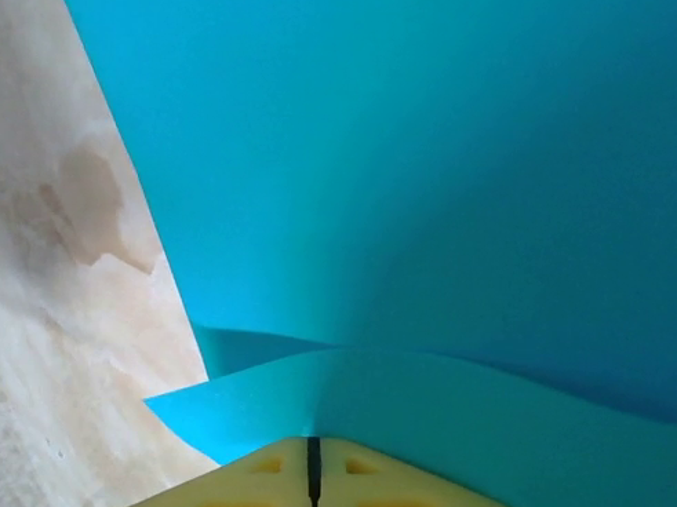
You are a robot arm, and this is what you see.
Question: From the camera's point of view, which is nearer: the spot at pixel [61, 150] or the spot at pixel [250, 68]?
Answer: spot at pixel [250, 68]

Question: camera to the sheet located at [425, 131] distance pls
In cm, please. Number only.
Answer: 6.1

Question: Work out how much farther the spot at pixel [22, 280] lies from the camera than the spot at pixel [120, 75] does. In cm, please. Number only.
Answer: 6.9

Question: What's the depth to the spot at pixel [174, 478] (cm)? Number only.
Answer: 13.9

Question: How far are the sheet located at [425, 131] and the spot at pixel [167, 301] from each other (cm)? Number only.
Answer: 7.1

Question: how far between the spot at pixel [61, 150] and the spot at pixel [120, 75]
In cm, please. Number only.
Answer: 3.4

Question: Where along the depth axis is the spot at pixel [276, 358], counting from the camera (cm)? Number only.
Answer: 9.3

